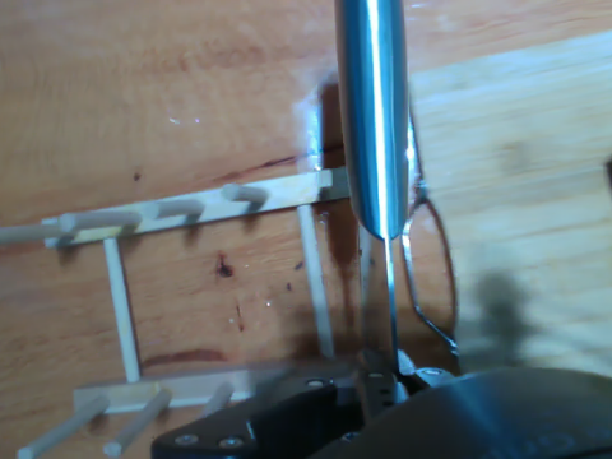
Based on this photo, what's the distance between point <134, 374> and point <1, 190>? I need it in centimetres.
15.8 centimetres

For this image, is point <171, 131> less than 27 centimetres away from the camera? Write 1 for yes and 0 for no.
0

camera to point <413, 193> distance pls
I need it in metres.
0.376 metres

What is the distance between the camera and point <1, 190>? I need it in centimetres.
39.7 centimetres

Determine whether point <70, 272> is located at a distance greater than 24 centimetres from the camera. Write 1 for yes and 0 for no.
1

